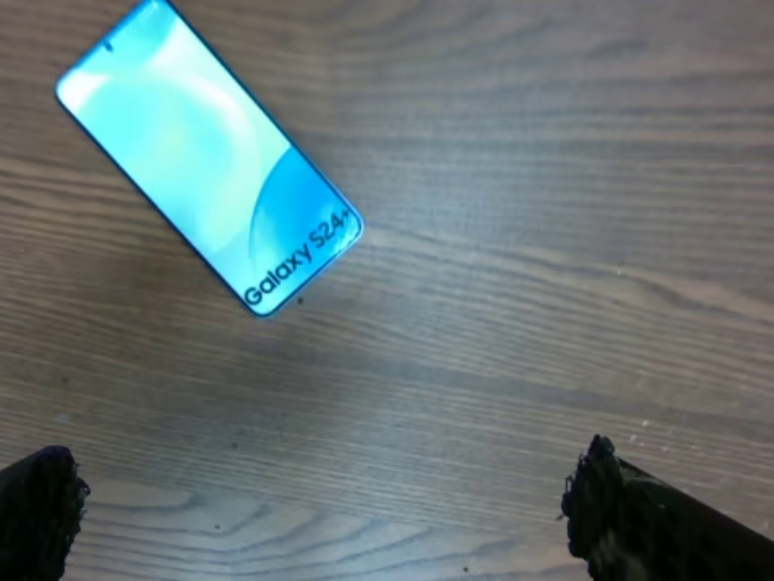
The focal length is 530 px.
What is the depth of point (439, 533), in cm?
29.6
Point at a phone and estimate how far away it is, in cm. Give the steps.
Position in the image: (152, 94)
Edges: (103, 39), (315, 274)
Apparent span = √((315 - 103)² + (274 - 39)²) = 316 px
Physical span ≈ 15.6 cm
Distance from the camera = focal length × physical span / apparent span = 530 × 15.6 / 316 = 26.2 cm
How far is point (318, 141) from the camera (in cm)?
27.4
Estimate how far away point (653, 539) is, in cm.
7.6
